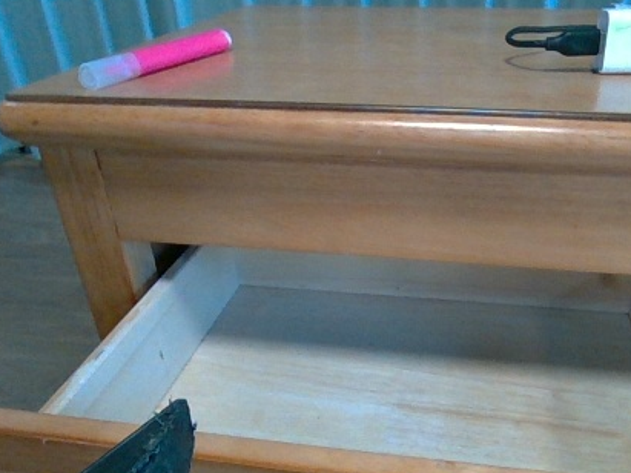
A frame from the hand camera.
The image puts point (473,373) at a depth of 42.3 centimeters.
The estimated distance from point (215,194) to point (616,360) is 30.4 centimeters.
The depth of point (445,350) is 44.9 centimeters.
Of point (243,125) and point (114,205), the more distant from the viewpoint is point (114,205).
The direct distance between point (445,350) and point (114,205) works out to 25.1 centimeters.
The camera's distance to point (367,152) comes out to 32.3 centimeters.
In camera coordinates, point (215,194) has a depth of 37.1 centimeters.
As far as I can tell, point (616,360) is 42.1 centimeters from the camera.
